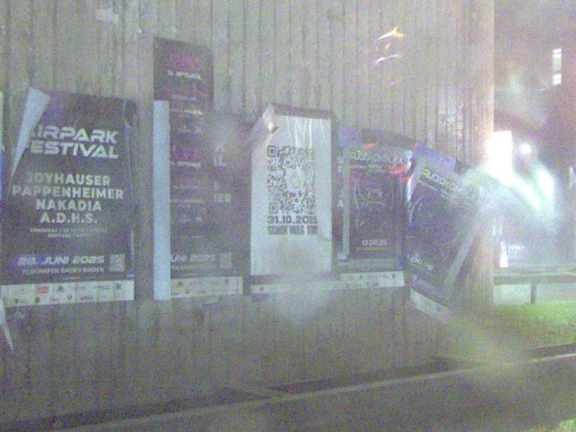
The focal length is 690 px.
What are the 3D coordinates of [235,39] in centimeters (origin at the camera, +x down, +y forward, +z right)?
(-82, 335, -26)

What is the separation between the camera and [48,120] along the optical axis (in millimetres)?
2674

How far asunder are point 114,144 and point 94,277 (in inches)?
21.6

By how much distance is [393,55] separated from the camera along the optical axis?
164 inches

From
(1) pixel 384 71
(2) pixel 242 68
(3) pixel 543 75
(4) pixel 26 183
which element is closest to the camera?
(4) pixel 26 183

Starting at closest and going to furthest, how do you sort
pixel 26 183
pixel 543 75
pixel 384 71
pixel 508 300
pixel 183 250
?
pixel 26 183 < pixel 183 250 < pixel 384 71 < pixel 508 300 < pixel 543 75

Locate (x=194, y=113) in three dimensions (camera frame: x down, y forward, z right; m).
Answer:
(-0.46, 3.17, -0.43)

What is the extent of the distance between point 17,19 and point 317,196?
1776 millimetres

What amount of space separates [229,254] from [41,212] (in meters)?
0.98

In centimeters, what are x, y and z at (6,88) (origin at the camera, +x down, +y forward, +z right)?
(-48, 254, -109)

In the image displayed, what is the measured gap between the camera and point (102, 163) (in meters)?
2.83

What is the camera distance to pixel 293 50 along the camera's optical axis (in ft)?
11.8

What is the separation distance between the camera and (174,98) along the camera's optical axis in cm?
311

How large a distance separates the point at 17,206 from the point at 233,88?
1230 millimetres

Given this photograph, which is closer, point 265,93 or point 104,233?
point 104,233

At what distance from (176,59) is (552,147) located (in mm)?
47644

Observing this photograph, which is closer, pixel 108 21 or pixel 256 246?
pixel 108 21

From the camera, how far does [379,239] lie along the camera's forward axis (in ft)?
13.4

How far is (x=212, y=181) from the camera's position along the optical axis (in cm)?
322

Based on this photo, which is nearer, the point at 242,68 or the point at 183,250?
the point at 183,250

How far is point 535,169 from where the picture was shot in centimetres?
4819

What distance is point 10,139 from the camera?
256 cm

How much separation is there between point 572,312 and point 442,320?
25.4 feet
